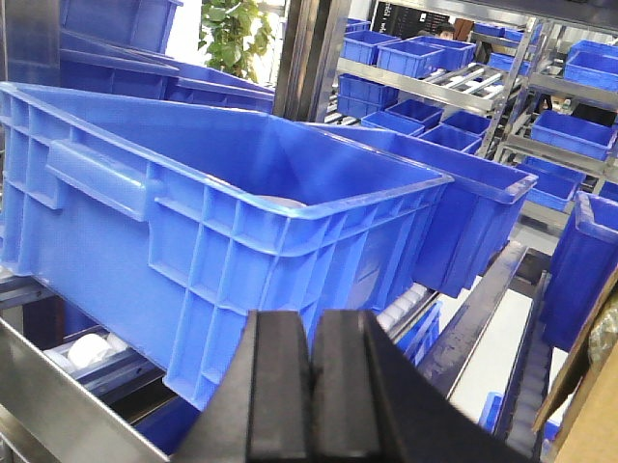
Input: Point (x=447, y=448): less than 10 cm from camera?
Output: Yes
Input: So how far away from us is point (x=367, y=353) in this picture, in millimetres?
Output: 100 mm
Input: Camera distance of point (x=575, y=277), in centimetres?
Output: 62.3 cm
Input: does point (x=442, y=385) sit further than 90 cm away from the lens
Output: No
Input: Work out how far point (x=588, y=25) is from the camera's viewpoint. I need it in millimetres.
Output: 839 mm
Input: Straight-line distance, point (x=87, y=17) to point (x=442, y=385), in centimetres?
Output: 117.7 cm
